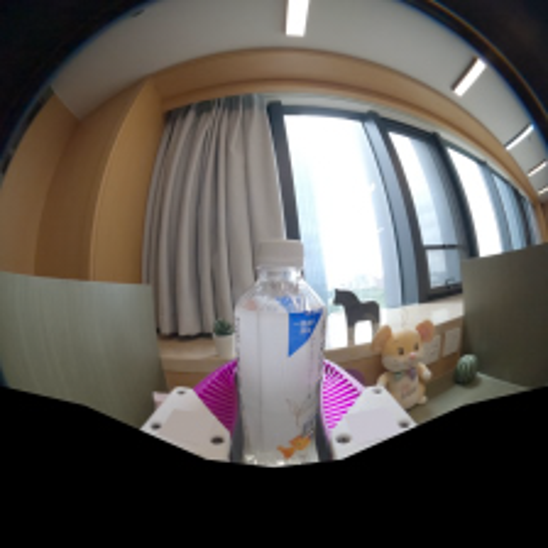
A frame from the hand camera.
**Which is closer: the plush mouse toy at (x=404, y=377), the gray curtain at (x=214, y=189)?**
It's the plush mouse toy.

